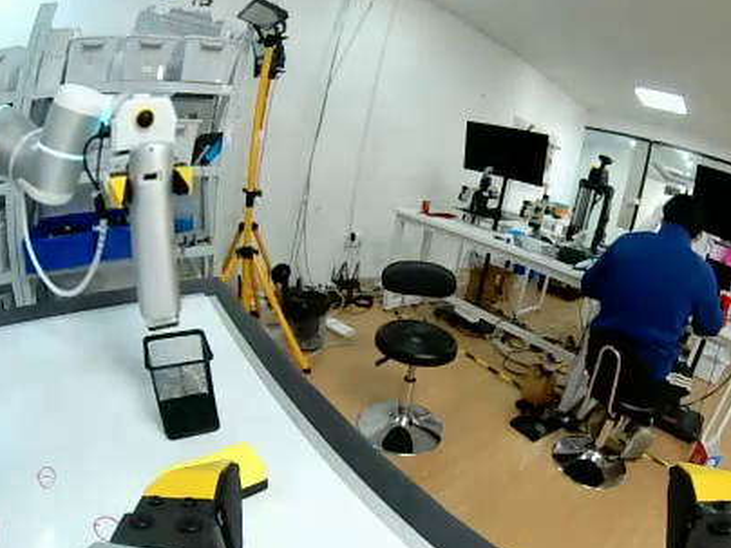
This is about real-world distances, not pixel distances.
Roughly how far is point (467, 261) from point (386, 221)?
49.48 inches

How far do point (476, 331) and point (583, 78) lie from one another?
3.49 meters

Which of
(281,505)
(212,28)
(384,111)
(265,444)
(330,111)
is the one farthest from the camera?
(384,111)

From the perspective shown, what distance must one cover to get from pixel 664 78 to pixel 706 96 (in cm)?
54.0

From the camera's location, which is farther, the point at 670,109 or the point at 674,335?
the point at 670,109

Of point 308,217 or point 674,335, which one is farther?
point 308,217

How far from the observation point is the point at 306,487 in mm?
341

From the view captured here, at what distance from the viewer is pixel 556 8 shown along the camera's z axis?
226.3 cm

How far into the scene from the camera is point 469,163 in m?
2.57

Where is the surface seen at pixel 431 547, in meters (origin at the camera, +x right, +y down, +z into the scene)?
(0.046, 0.245, 0.277)

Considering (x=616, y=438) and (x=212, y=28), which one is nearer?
(x=616, y=438)

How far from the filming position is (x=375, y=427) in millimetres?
1536

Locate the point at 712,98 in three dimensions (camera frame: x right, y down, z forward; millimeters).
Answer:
(3405, -2008, 2420)

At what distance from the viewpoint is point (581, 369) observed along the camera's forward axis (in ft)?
5.32

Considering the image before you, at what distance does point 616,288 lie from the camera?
1145mm

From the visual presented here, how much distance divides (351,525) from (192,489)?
28.5 cm

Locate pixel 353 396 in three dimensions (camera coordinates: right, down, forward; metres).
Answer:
(-0.071, 0.587, 1.780)

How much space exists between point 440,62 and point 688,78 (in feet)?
8.09

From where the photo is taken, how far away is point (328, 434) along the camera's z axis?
0.43 metres

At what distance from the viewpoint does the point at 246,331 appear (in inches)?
25.55

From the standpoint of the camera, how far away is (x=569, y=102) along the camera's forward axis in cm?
452.2

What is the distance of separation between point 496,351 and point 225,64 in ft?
7.85

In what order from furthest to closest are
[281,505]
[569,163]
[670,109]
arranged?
[569,163], [670,109], [281,505]
